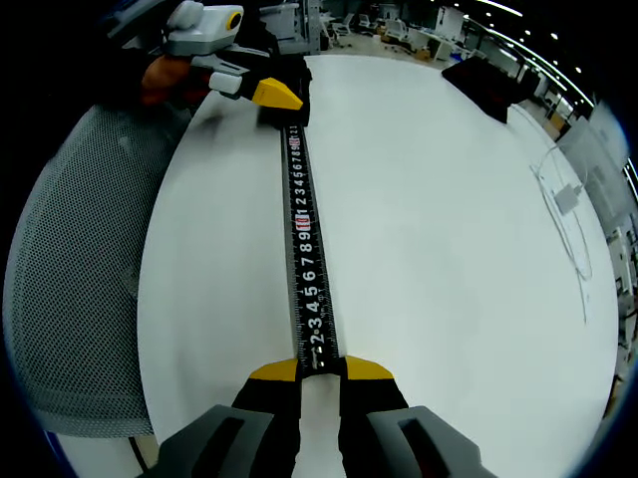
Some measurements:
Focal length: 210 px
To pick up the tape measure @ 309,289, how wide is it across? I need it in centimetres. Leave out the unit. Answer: 2.3
